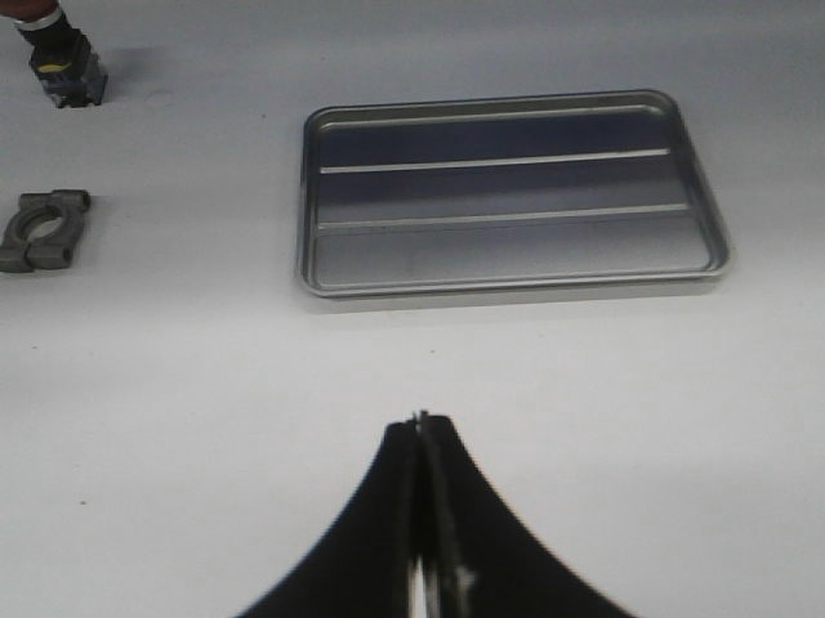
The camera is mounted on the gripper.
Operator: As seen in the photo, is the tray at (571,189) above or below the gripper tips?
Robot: above
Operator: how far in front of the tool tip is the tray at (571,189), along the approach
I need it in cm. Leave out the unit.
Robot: 27.7
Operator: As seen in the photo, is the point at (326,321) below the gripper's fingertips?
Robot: no
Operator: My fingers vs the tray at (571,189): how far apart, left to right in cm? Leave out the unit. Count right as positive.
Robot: +9.1
